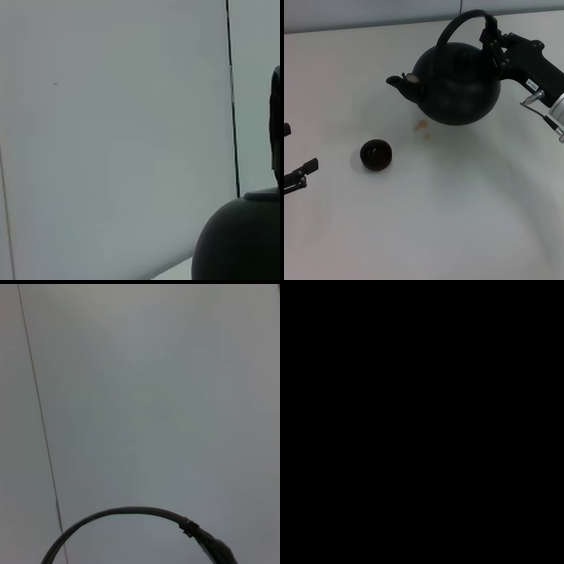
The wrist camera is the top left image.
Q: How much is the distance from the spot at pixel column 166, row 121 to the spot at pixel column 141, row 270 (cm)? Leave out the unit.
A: 16.4
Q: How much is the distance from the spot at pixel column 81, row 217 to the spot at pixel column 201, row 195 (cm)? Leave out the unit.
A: 23.0
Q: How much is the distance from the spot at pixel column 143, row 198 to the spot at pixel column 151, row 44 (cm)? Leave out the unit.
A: 16.1
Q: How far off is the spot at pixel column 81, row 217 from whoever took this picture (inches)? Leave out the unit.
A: 27.7
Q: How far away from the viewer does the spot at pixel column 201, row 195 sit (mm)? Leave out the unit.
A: 895
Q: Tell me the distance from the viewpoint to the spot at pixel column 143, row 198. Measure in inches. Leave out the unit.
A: 31.1
